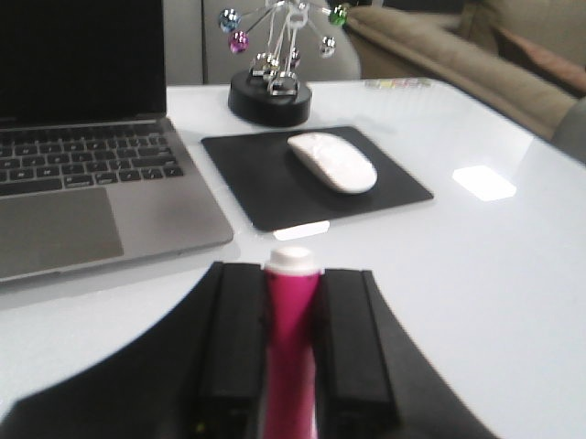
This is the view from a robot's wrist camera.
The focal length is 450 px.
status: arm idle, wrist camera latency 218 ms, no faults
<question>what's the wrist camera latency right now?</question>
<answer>The wrist camera latency is 218 ms.</answer>
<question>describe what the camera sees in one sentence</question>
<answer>A black gripper holds a pink marker-like object with a white tip over a white table, with an open laptop, a white mouse on a black pad and a metallic ornament with coloured balls behind it.</answer>
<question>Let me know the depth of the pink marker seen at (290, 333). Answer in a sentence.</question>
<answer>I'd say 11 centimeters.</answer>
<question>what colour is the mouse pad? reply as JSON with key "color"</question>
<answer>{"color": "black"}</answer>
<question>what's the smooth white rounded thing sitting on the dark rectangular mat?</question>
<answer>It's a computer mouse.</answer>
